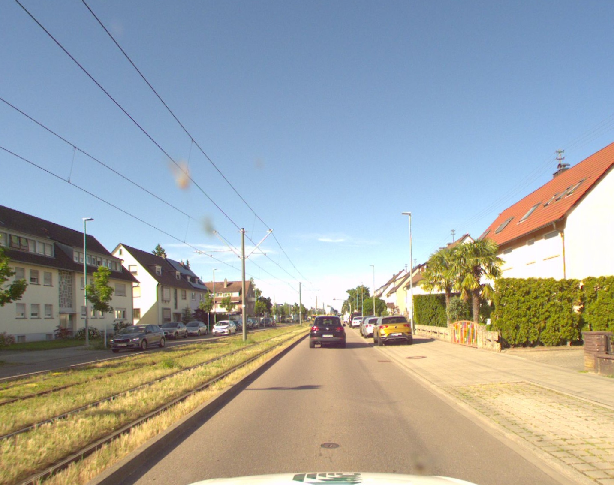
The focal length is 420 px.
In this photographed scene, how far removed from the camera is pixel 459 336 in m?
18.8

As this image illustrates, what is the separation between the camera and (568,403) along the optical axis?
6.17 metres

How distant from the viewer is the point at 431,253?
89.7ft

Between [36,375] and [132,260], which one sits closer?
[36,375]

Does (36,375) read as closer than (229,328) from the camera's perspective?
Yes

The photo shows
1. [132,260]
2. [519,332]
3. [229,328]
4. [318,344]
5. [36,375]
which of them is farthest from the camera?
[132,260]

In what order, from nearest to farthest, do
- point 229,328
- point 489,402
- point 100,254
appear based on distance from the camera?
1. point 489,402
2. point 229,328
3. point 100,254

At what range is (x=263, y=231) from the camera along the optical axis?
2699cm

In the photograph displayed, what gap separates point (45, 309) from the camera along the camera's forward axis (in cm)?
3399

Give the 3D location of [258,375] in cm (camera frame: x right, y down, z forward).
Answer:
(-126, 344, 1051)

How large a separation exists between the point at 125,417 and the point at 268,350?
12.6 metres

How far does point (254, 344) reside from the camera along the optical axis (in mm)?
22966

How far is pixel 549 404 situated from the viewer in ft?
20.6

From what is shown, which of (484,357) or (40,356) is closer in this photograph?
(484,357)

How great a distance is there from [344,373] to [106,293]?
1884 cm

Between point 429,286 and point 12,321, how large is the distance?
1162 inches

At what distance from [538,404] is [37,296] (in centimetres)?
3659

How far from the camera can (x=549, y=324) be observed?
47.9 feet

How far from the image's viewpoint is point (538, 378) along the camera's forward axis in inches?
331

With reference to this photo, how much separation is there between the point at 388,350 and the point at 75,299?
1248 inches

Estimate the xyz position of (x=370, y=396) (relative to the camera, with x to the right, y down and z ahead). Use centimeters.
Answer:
(123, 291, 759)

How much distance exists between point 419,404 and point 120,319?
147ft

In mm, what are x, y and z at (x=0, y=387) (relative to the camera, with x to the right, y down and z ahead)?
(-7511, 3536, 10037)
